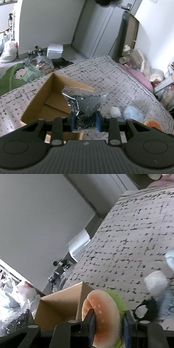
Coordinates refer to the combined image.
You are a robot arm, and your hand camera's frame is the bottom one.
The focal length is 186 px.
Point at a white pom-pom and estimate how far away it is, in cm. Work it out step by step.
Pixel: (156, 281)
Edge pixels: (147, 290), (164, 274)
Size in the image = sqrt((164 - 147)^2 + (290 - 274)^2) = 23 px
Real size: about 4.5 cm
Depth = focal length * real size / size in the image = 186 * 4.5 / 23 = 36.4 cm
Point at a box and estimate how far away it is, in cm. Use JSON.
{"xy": [61, 306], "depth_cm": 44.3}
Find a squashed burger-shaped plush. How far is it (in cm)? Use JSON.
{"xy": [103, 321], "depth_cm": 12.4}
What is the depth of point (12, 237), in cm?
123.6
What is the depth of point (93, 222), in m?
1.73
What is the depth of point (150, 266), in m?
0.42
